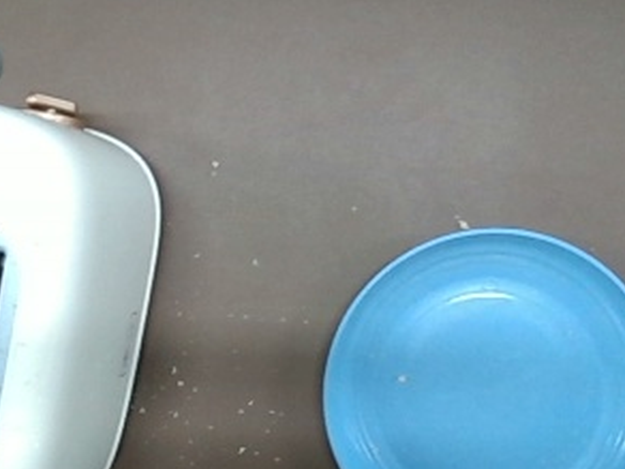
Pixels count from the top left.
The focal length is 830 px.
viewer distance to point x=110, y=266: 39.6 centimeters.
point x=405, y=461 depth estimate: 50.4 centimeters.
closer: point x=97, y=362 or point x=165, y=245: Point x=97, y=362.
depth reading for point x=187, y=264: 51.2 centimeters.
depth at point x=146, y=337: 51.3 centimeters.
